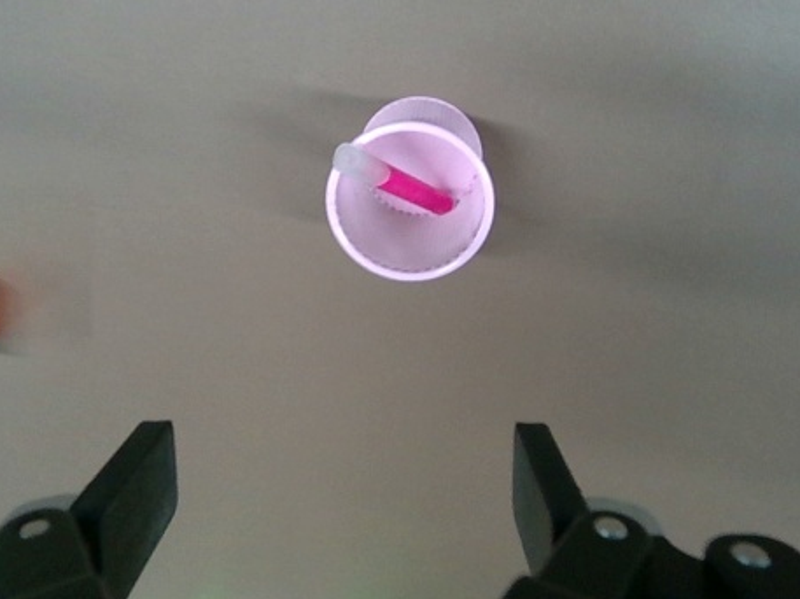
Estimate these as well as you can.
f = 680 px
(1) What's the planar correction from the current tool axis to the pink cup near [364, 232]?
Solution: Left by 0.3 cm; up by 3.3 cm.
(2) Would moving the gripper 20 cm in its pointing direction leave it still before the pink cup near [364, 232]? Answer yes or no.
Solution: Yes
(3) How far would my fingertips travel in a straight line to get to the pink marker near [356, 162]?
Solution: Roughly 20.3 cm.
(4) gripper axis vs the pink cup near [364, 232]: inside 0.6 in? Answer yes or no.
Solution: No
